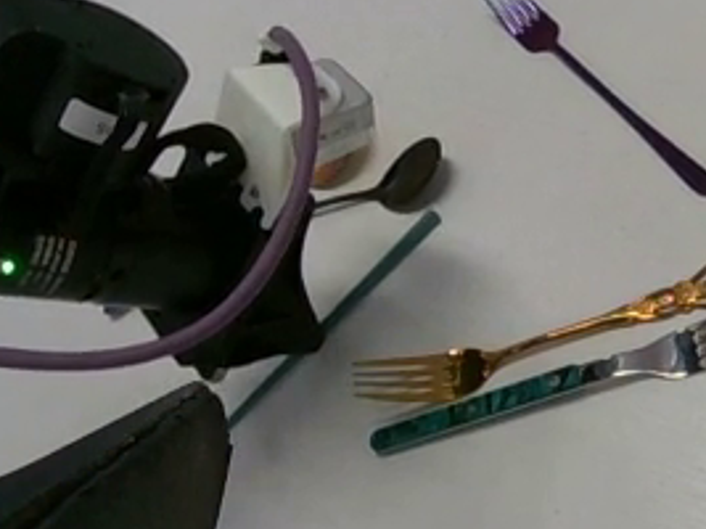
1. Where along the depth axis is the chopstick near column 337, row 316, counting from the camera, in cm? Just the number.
59.1
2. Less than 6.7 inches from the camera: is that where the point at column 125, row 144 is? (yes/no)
No
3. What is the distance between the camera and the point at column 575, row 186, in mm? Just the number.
542
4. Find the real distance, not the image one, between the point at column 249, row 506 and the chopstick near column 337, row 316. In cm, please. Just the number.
11.2
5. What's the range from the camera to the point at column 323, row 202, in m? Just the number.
0.638
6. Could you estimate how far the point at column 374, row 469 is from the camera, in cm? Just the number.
52.5
